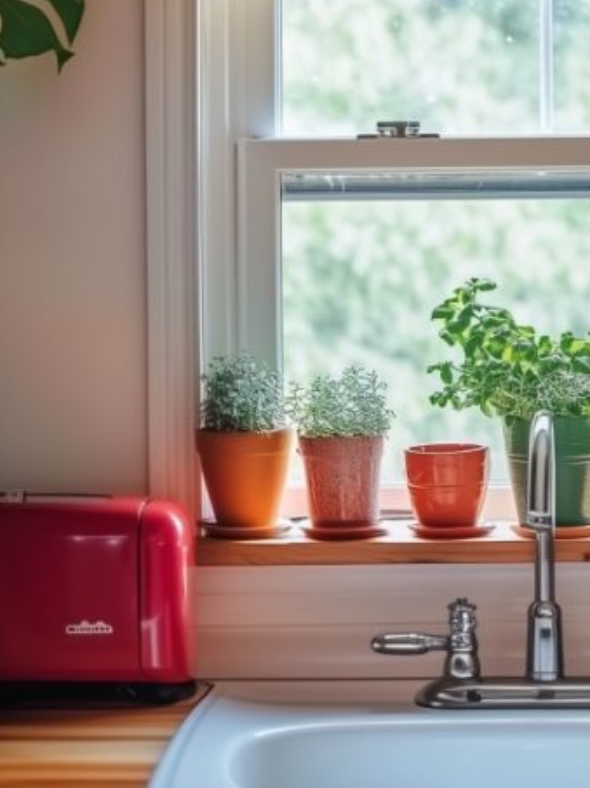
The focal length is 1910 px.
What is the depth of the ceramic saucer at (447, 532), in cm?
269.1
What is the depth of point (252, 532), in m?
2.701
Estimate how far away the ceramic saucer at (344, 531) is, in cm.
269.7
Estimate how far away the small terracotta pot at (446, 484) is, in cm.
269.3
